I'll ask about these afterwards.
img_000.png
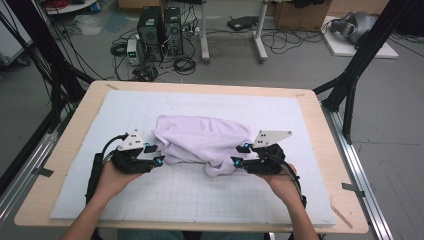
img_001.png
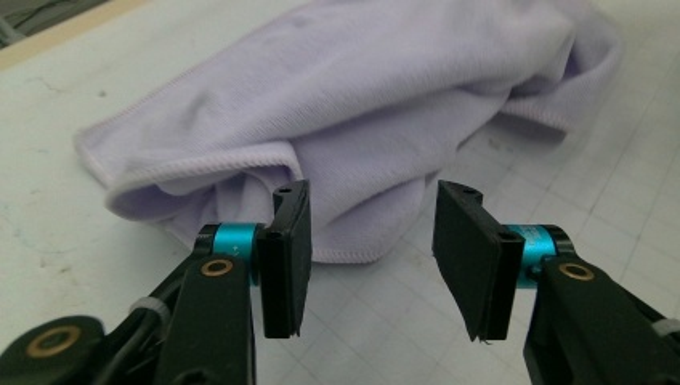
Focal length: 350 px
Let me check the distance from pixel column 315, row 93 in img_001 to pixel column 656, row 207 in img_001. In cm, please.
around 19.8 centimetres

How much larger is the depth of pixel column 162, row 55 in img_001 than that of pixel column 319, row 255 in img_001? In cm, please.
around 11.4 centimetres

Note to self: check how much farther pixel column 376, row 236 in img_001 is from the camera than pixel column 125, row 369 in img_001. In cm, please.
around 11.9 centimetres

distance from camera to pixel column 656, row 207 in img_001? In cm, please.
around 19.2 centimetres

